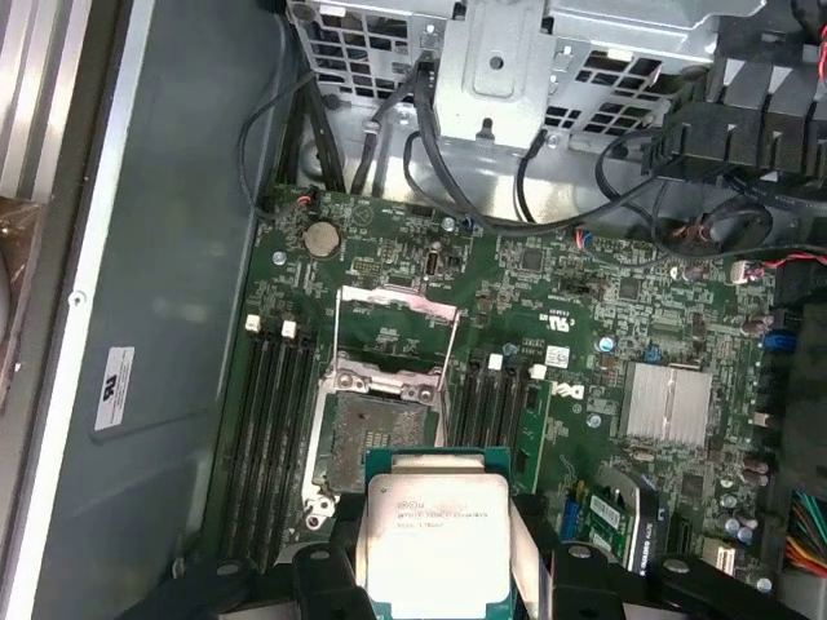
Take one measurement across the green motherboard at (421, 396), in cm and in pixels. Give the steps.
Real size ≈ 30.1 cm
Endpoints: (230, 370), (750, 441)
Size in the image = sqrt((750 - 230)^2 + (441 - 370)^2) = 525 px
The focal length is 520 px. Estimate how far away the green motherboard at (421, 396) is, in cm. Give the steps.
Distance from the camera = focal length * real size / size in the image = 520 * 30.1 / 525 = 29.8 cm
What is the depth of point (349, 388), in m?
0.291
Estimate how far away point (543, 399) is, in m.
0.264
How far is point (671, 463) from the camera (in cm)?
29.0
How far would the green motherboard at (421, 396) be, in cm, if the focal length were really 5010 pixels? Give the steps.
Distance from the camera = focal length * real size / size in the image = 5010 * 30.1 / 525 = 287.2 cm
